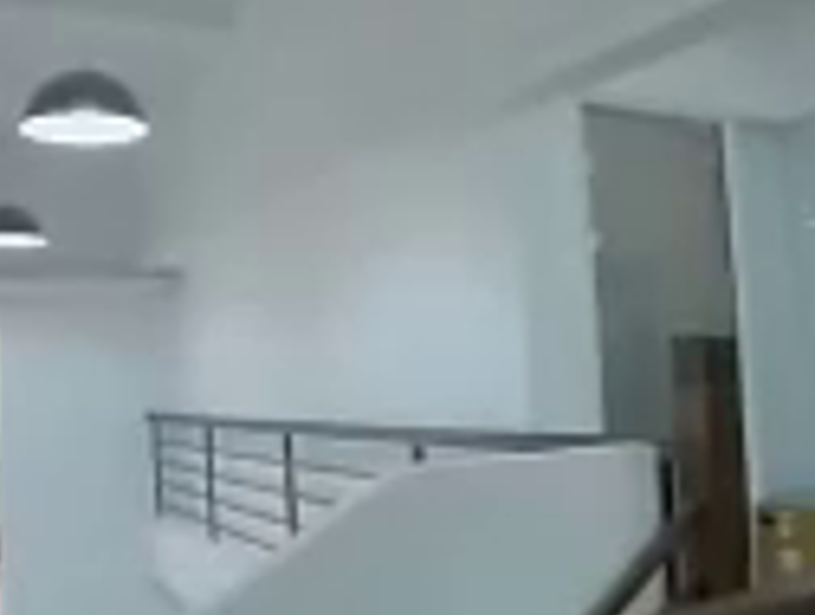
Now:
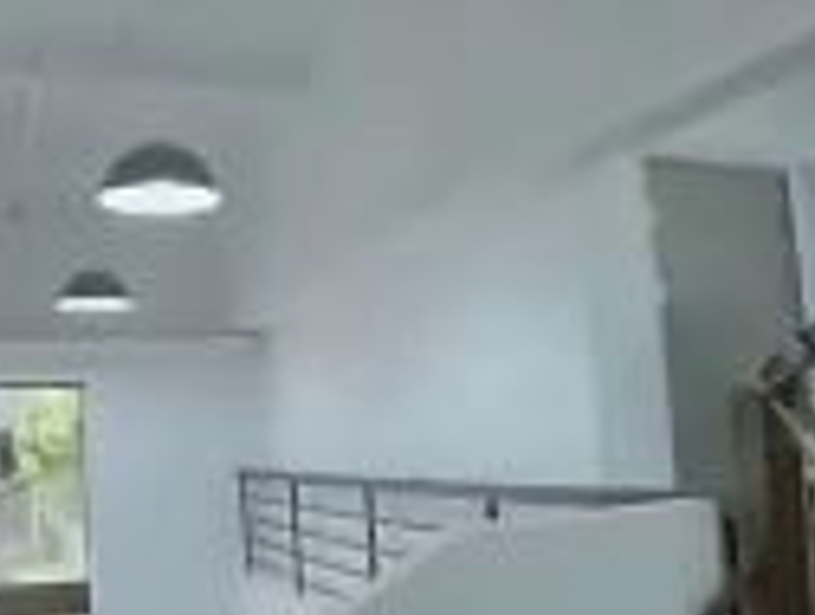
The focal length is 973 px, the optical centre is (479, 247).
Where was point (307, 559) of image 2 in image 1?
[222, 504]
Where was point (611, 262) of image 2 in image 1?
[543, 208]
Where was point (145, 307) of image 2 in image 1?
[57, 244]
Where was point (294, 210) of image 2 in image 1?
[217, 145]
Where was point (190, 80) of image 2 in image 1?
[113, 9]
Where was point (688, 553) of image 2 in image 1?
[626, 500]
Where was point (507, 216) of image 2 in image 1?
[441, 159]
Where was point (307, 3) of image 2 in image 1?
out of view
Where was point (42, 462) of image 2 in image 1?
out of view
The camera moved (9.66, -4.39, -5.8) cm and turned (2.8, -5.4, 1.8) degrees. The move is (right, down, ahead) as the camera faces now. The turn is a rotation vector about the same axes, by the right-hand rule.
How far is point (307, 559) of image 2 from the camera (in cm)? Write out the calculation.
Match in image 1: (222, 504)
Lens distortion: too large to triangulate
Depth by eye: about 545.1 cm
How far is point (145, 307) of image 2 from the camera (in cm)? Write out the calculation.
Match in image 1: (57, 244)
Lens distortion: too large to triangulate
Depth by eye: about 635.2 cm
